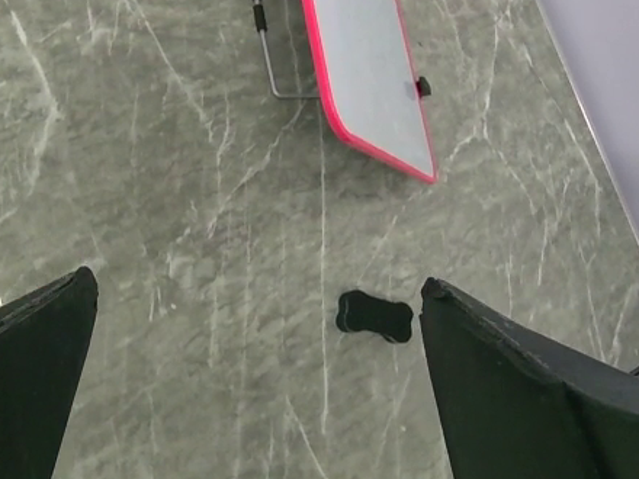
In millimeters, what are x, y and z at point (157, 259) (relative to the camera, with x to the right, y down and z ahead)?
(-137, 16, 473)

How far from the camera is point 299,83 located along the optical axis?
571mm

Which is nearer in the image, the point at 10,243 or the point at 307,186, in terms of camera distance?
the point at 10,243

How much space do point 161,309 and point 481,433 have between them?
0.392 m

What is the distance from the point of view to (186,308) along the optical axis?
0.476 m

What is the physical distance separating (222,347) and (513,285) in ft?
1.114

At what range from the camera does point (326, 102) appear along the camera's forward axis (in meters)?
0.348

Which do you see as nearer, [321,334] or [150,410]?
[150,410]

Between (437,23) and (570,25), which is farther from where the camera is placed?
(570,25)

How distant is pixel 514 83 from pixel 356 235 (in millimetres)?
317

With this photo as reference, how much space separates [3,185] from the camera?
0.429 metres

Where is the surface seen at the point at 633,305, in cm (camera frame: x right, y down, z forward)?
(38.6, 8.1, 72.7)

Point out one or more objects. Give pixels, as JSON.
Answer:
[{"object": "thin wire stand", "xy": [275, 35]}]

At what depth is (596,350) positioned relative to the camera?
26.82 inches

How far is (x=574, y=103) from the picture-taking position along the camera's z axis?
75.7cm

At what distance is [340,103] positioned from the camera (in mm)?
356

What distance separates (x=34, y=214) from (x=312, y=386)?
279 mm

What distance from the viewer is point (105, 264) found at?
0.453 m
